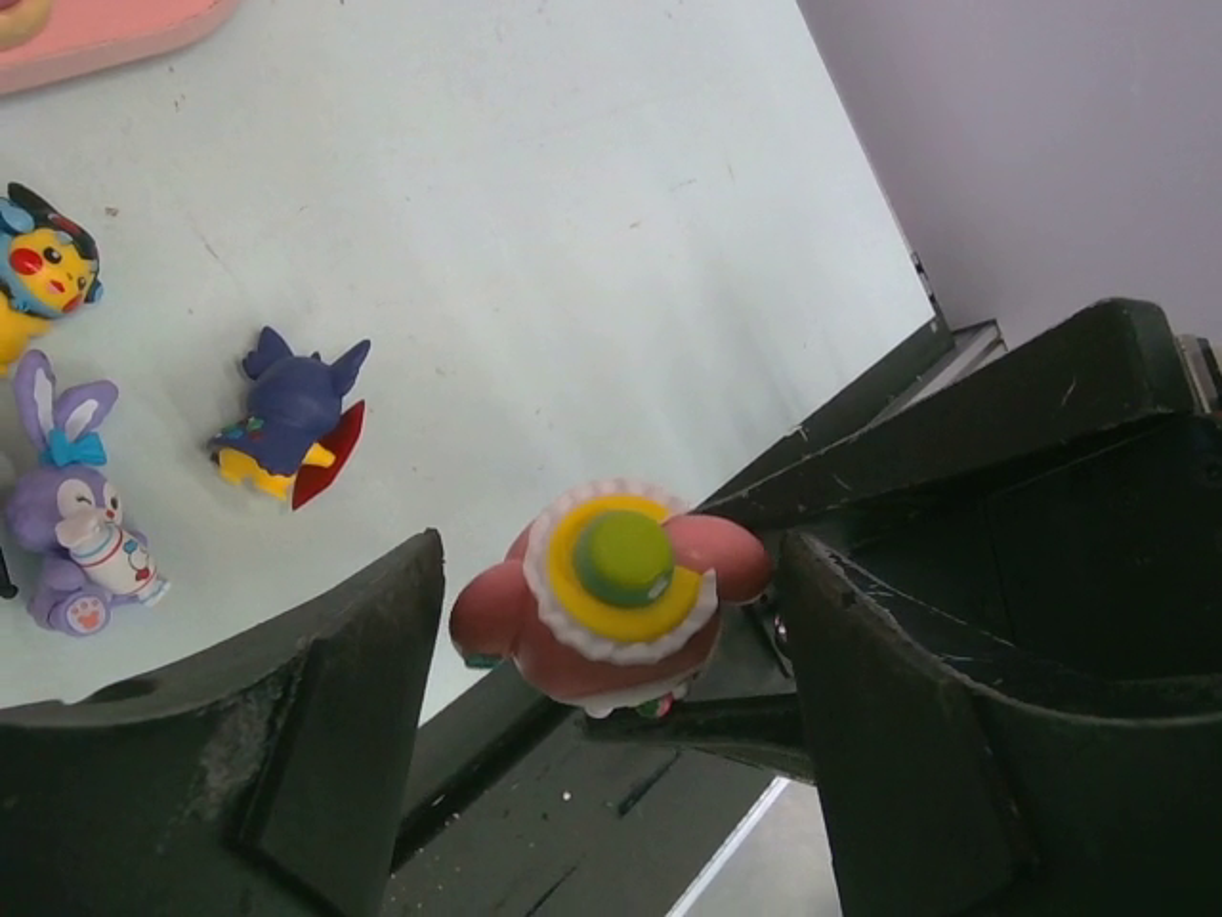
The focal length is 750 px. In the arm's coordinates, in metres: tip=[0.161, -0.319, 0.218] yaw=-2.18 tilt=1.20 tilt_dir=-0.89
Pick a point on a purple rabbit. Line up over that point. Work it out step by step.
Purple rabbit: at (73, 507)
Spot straight below the gripper: (608, 553)
Error right in the picture ≈ -0.094 m
Error up in the picture ≈ 0.026 m
Picture right, in the arm's axes = (cos(yaw), sin(yaw)) = (cos(-2.18), sin(-2.18)) = (-0.572, -0.820)
Picture up, in the arm's axes = (-sin(yaw), cos(yaw)) = (0.820, -0.572)
Move = error right × picture right + error up × picture up = -0.094 × (-0.572, -0.820) + 0.026 × (0.820, -0.572) = (0.075, 0.062) m
Goal = tip + move = (0.161, -0.319) + (0.075, 0.062) = (0.236, -0.257) m
Length of the move = √(0.075² + 0.062²) = 0.097 m
Lined up already (within 0.02 m)? 0.097 ≥ 0.02, so no
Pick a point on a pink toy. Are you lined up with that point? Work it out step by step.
Pink toy: at (615, 602)
Spot straight below the gripper: (608, 553)
Error right in the picture ≈ -0.013 m
Error up in the picture ≈ -0.011 m
Picture right, in the arm's axes = (cos(yaw), sin(yaw)) = (cos(-2.18), sin(-2.18)) = (-0.572, -0.820)
Picture up, in the arm's axes = (-sin(yaw), cos(yaw)) = (0.820, -0.572)
Move = error right × picture right + error up × picture up = -0.013 × (-0.572, -0.820) + (-0.011) × (0.820, -0.572) = (-0.002, 0.017) m
Goal = tip + move = (0.161, -0.319) + (-0.002, 0.017) = (0.159, -0.302) m
Length of the move = √((-0.002)² + 0.017²) = 0.017 m
Lined up (within 0.02 m)? 0.017 < 0.02, so yes
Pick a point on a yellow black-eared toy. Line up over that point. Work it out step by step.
Yellow black-eared toy: at (39, 268)
Spot straight below the gripper: (608, 553)
Error right in the picture ≈ -0.112 m
Error up in the picture ≈ 0.103 m
Picture right, in the arm's axes = (cos(yaw), sin(yaw)) = (cos(-2.18), sin(-2.18)) = (-0.572, -0.820)
Picture up, in the arm's axes = (-sin(yaw), cos(yaw)) = (0.820, -0.572)
Move = error right × picture right + error up × picture up = -0.112 × (-0.572, -0.820) + 0.103 × (0.820, -0.572) = (0.149, 0.033) m
Goal = tip + move = (0.161, -0.319) + (0.149, 0.033) = (0.310, -0.286) m
Length of the move = √(0.149² + 0.033²) = 0.153 m
Lined up already (within 0.02 m)? 0.153 ≥ 0.02, so no
